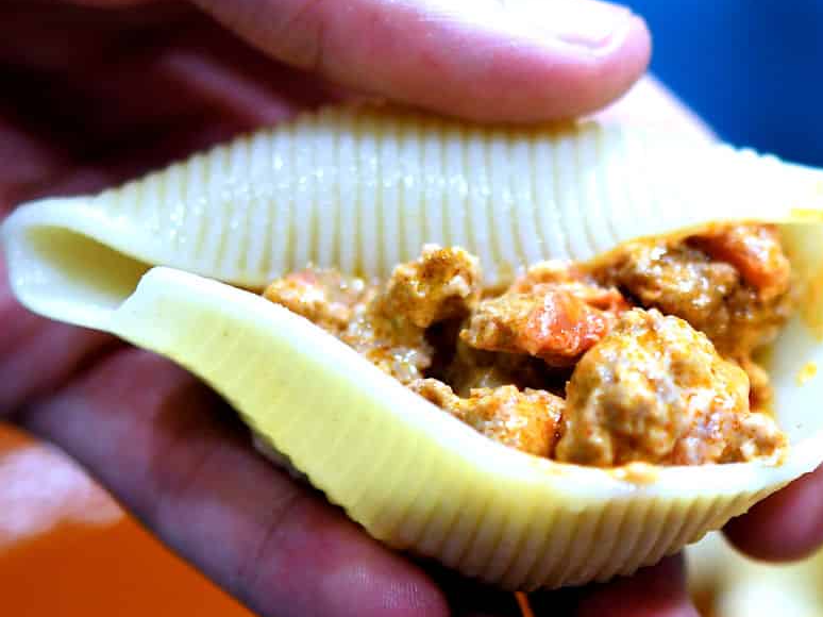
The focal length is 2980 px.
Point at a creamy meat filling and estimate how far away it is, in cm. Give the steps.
Position in the image: (578, 345)
Endpoints: (268, 298), (758, 364)
Apparent span = √((758 − 268)² + (364 − 298)²) = 494 px
Actual span ≈ 4.2 cm
Distance = focal length × actual span ÷ apparent span = 2980 × 4.2 ÷ 494 = 25.3 cm
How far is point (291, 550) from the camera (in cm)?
26.8
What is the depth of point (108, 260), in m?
0.27
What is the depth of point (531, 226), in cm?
26.1
